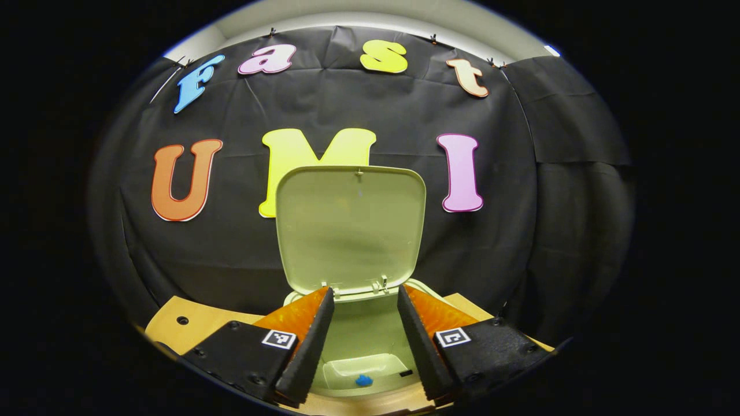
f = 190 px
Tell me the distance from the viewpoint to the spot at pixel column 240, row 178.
Approx. 408 mm
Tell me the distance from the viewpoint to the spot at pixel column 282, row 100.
Approx. 433 mm
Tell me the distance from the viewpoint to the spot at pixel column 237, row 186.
Approx. 405 mm
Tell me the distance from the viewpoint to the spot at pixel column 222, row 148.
Approx. 380 mm
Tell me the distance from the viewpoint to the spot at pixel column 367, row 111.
Approx. 526 mm
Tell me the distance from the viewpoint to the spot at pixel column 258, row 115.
Approx. 411 mm
